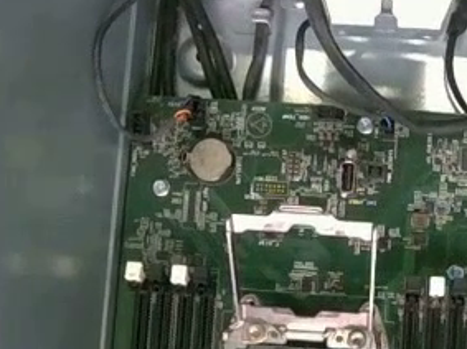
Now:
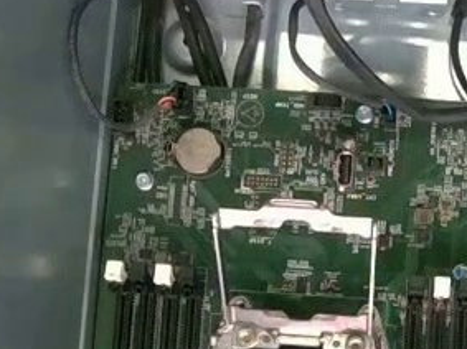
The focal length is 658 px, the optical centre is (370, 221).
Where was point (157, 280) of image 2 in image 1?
[173, 280]
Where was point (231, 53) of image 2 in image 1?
[241, 67]
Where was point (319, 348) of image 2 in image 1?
[323, 342]
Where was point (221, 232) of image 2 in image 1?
[234, 236]
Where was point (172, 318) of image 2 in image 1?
[187, 315]
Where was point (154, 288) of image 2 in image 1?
[170, 288]
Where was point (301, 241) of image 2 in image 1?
[306, 243]
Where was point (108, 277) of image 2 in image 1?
[128, 277]
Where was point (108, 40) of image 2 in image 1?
[127, 56]
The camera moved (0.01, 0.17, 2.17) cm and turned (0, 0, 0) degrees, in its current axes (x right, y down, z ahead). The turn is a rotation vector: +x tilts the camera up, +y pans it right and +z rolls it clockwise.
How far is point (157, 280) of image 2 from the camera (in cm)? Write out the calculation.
Match in image 1: (173, 280)
Lens distortion: small
Corrected for the turn = (173, 280) rotated by (0, 0, 0) degrees = (173, 280)
Parallax in x = 173 − 157 = 16 px
Pixels from centre = 173 − 370 = -197 px
Depth = (focal length × move right − pixels from centre × move ahead) / parallax = (658 × 0.01 − (-197) × 2.17) / 16 = (6.58 − (-427.49)) / 16 = 434.07 / 16 = 27.1 cm
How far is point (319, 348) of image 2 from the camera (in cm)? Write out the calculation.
Match in image 1: (323, 342)
Lens distortion: small
Corrected for the turn = (323, 342) rotated by (0, 0, 0) degrees = (323, 342)
Parallax in y = 342 − 348 = -6 px, too small to triangulate
Depth by eye ≈ 27.7 cm
